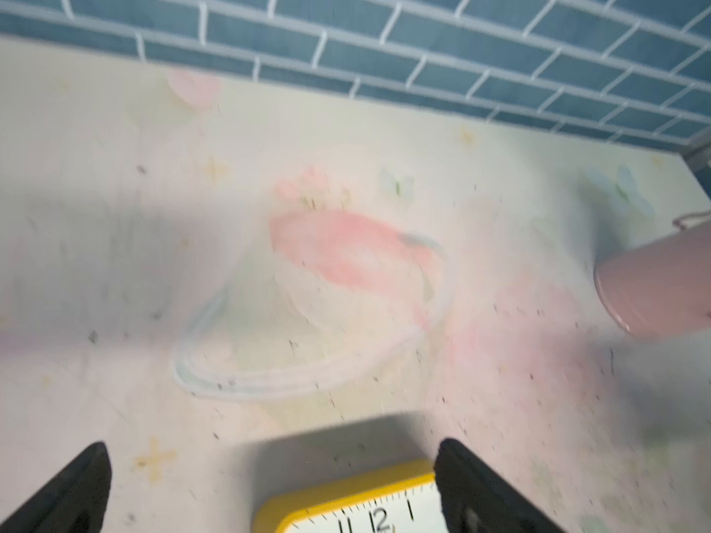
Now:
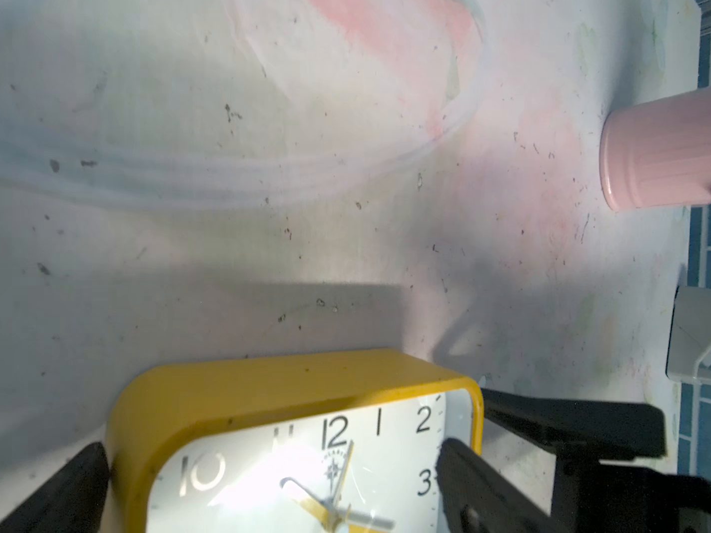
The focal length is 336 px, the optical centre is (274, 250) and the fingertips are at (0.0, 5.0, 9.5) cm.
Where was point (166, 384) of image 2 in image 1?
[276, 503]
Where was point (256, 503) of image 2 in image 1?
out of view
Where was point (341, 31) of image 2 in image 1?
[345, 287]
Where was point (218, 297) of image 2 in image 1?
[296, 446]
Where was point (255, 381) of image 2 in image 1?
[320, 492]
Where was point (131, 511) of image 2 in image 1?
out of view
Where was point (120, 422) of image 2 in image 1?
[256, 525]
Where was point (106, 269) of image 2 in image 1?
[241, 434]
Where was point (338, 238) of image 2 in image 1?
[365, 402]
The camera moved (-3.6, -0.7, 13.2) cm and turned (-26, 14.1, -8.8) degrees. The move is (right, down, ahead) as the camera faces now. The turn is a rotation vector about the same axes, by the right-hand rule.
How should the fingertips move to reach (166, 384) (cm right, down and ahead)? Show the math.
In image 1: (276, 503)
Lens distortion: small, but non-square pixels can throw off triangulation
Estimated depth: about 10.5 cm
Right of the camera: about -3.4 cm
Down from the camera: about 3.9 cm
From the fingertips = (right, down, depth) - fingertips = (-3.4, 3.9, 10.5) - (0.0, 5.0, 9.5) = (-3.4, -1.1, 1.0) cm
Would closing now pinch that exact spot? maybe
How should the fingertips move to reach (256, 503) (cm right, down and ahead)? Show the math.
In image 1: out of view, so can't triangulate
Estimated depth: about 10.1 cm
Right of the camera: about -0.5 cm
Down from the camera: about 7.1 cm
From the fingertips = (right, down, depth) - fingertips = (-0.5, 7.1, 10.1) - (0.0, 5.0, 9.5) = (-0.5, 2.1, 0.6) cm
Would closing now pinch that exact spot? no
